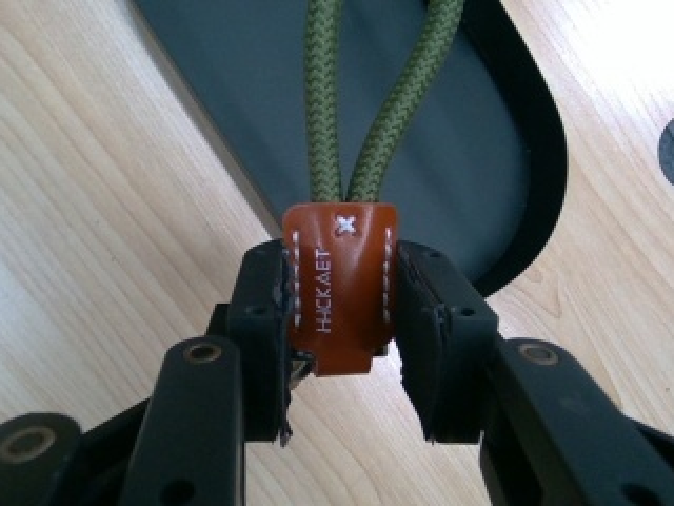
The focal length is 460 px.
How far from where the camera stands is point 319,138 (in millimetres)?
97

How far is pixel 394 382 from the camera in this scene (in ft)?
0.856

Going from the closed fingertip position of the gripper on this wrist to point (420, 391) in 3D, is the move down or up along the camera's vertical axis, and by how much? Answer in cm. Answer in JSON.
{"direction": "down", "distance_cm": 1.9}

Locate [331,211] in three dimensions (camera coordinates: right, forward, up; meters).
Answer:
(-0.001, 0.095, 0.008)

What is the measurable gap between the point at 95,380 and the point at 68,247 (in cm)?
7.0

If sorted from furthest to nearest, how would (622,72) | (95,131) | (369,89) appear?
(622,72) → (369,89) → (95,131)

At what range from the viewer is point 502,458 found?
0.072 m

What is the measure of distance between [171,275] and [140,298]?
0.020m

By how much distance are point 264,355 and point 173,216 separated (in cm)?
17.8

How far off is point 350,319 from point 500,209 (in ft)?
0.647

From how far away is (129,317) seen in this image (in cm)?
23.0

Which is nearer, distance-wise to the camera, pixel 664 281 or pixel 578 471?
pixel 578 471

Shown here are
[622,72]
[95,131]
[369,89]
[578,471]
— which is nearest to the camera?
[578,471]

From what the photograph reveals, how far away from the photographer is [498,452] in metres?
0.073

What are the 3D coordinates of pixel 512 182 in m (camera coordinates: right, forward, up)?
(0.100, 0.270, 0.040)

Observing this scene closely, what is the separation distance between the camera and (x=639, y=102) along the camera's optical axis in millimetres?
288

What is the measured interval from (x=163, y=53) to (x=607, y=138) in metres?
0.259

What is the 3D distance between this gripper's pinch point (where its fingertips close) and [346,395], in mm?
160

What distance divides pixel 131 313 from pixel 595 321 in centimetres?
26.7

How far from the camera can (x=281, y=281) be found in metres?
0.087

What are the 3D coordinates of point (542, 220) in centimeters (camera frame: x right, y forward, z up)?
(11.0, 25.5, 1.8)

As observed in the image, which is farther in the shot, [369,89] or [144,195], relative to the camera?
[369,89]

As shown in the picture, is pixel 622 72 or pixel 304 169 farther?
pixel 622 72

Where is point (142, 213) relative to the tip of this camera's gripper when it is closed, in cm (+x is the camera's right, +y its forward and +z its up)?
(-10.1, 11.7, 2.7)

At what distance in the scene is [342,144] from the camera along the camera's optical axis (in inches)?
9.87

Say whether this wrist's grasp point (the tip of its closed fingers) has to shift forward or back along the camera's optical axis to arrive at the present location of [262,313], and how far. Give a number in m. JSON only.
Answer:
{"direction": "back", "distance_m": 0.037}

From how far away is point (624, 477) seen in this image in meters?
0.050
